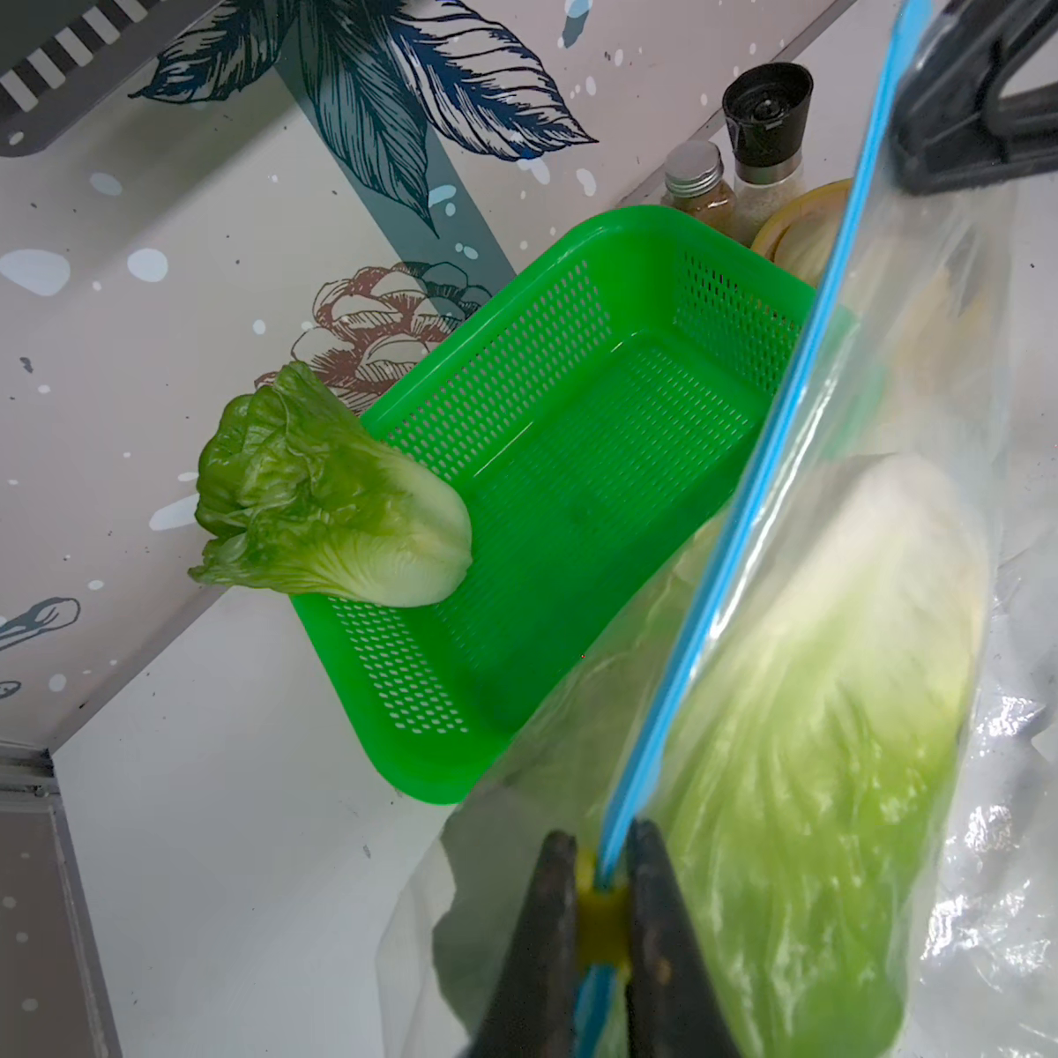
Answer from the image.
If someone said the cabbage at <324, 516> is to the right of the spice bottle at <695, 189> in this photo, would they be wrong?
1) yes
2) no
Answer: 1
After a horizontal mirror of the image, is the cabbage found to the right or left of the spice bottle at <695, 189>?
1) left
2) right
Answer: 2
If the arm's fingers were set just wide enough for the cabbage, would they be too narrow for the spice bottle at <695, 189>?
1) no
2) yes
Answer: 1
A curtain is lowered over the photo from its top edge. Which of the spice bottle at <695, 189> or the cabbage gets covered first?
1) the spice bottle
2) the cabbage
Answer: 1
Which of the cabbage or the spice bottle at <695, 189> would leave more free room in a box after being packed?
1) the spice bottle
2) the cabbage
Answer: 1
